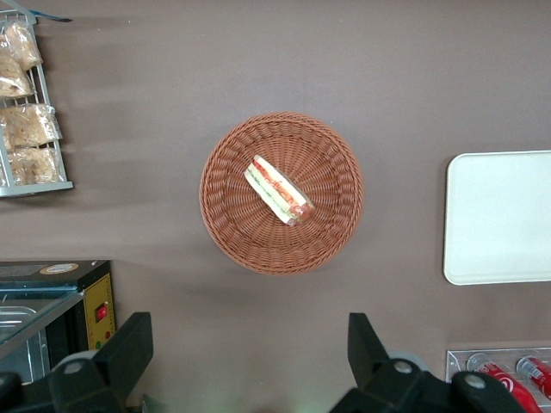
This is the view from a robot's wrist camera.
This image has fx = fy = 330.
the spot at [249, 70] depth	599 millimeters
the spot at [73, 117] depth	602 millimeters
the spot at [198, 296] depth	659 millimeters
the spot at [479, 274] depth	663 millimeters
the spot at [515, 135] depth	628 millimeters
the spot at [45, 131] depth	562 millimeters
